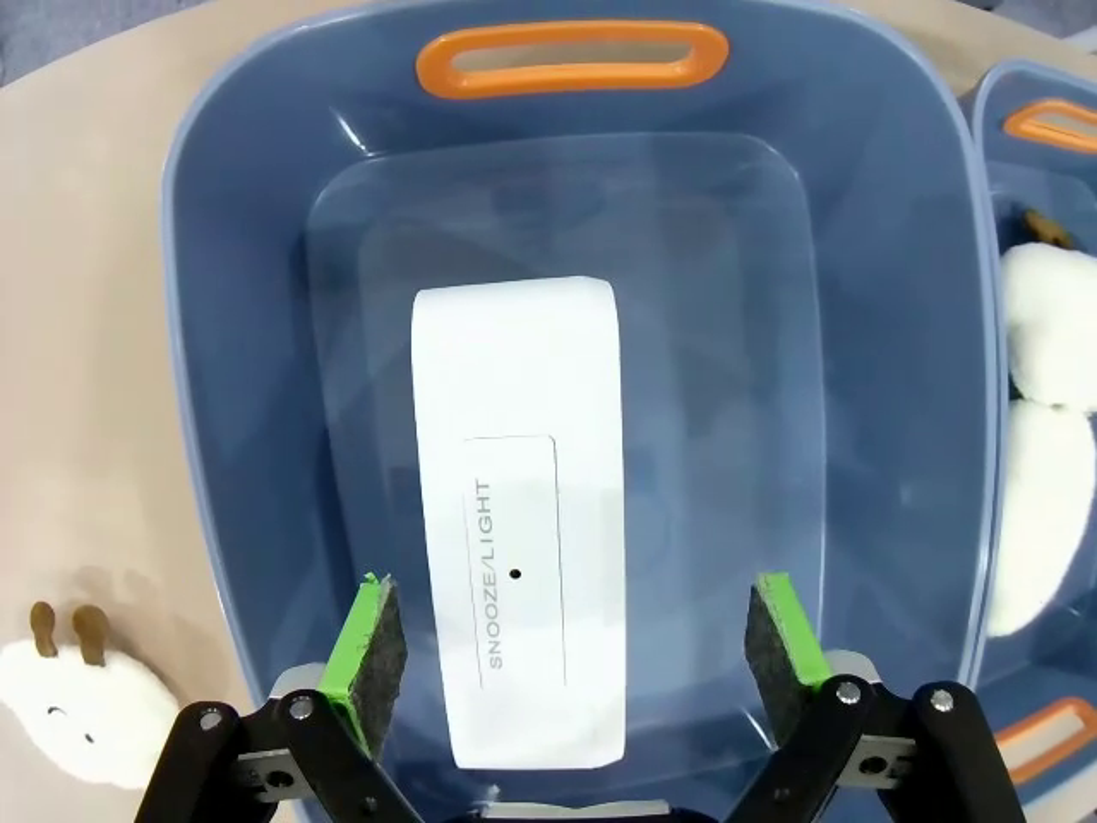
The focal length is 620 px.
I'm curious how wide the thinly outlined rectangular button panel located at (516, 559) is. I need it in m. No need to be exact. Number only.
0.02
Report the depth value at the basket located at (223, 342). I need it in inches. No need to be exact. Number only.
5
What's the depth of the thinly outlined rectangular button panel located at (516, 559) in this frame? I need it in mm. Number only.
141
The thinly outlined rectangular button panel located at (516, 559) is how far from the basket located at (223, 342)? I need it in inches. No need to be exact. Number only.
3
